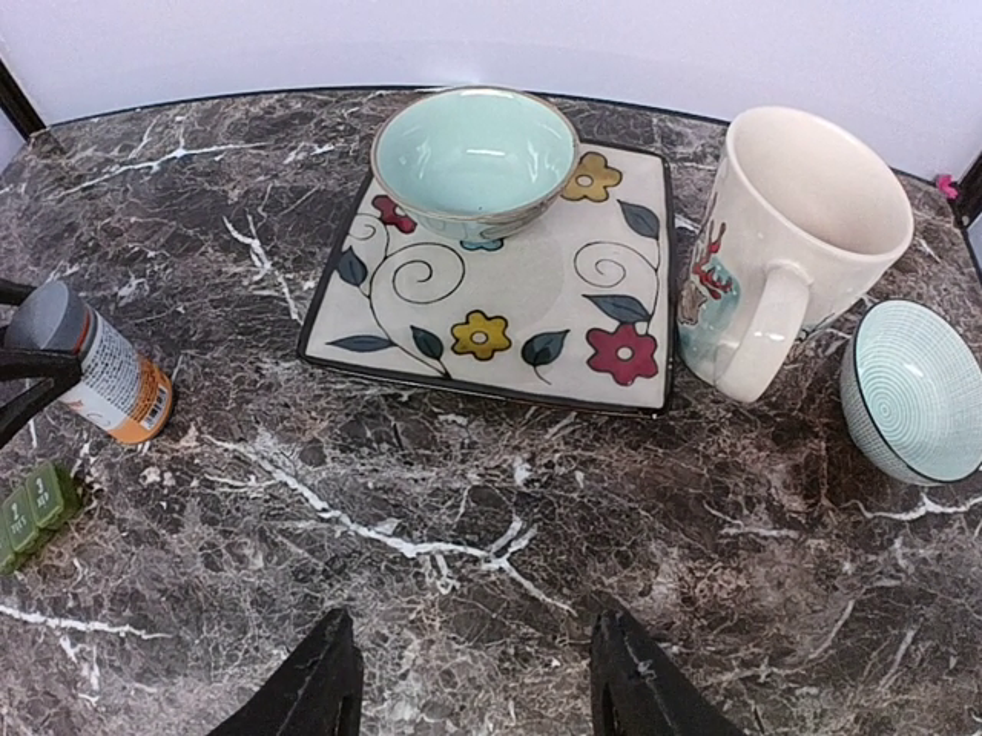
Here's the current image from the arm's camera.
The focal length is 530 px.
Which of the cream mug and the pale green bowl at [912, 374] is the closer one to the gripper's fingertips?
the cream mug
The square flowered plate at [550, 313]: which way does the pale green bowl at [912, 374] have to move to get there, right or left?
left
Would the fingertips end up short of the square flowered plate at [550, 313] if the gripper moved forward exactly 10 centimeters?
yep
